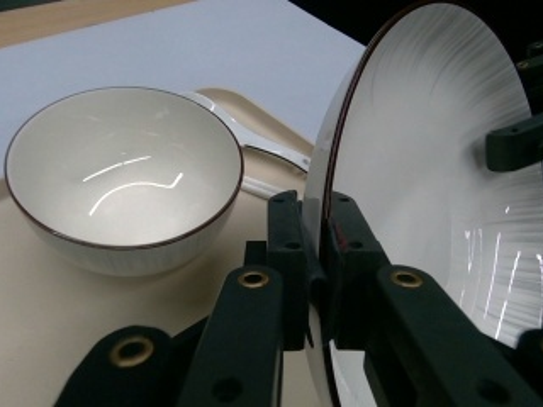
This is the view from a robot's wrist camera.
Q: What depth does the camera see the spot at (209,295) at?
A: 0.296 meters
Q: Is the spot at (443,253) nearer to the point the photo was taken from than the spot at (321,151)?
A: No
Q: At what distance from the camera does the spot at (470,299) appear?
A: 0.218 meters
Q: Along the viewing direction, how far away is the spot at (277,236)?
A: 0.089 meters
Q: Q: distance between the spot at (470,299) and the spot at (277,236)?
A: 0.181 meters
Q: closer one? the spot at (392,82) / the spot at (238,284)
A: The spot at (238,284)
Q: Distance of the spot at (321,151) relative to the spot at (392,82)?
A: 0.080 meters
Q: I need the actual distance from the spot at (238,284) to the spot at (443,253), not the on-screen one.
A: 0.180 meters
